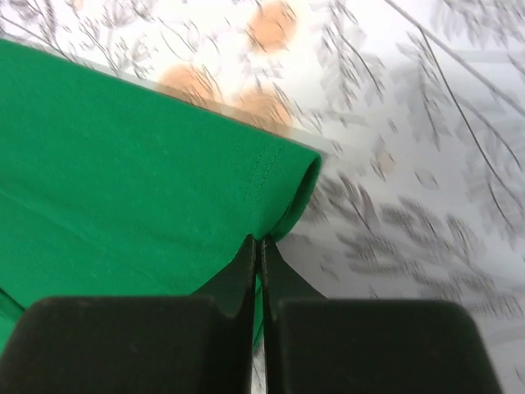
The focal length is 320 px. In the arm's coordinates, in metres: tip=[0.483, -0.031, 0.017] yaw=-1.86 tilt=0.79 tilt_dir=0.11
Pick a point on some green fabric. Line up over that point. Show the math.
Green fabric: at (135, 190)
Spot straight below the gripper: (260, 241)
Offset right in the picture ~ -0.071 m
Offset up in the picture ~ 0.021 m
Picture right, in the arm's axes = (cos(yaw), sin(yaw)) = (cos(-1.86), sin(-1.86)) = (-0.285, -0.958)
Picture up, in the arm's axes = (-sin(yaw), cos(yaw)) = (0.958, -0.285)
Move = offset right * picture right + offset up * picture up = -0.071 * (-0.285, -0.958) + 0.021 * (0.958, -0.285) = (0.040, 0.062) m
New position = tip + move = (0.483, -0.031) + (0.040, 0.062) = (0.523, 0.031) m
Distance to move = sqrt(0.040**2 + 0.062**2) = 0.074 m
Lined up before the move (within 0.02 m)? 0.074 >= 0.02, so no
